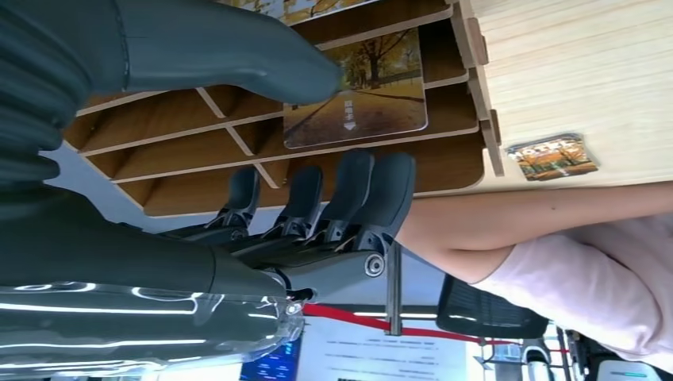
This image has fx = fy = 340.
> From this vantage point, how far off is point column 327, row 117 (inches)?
Its depth is about 5.7 inches.
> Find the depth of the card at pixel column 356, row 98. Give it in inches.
5.5 inches.
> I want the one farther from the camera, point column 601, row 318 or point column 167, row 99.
The more distant is point column 601, row 318.
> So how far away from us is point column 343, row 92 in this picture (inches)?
The camera is 5.6 inches from point column 343, row 92.
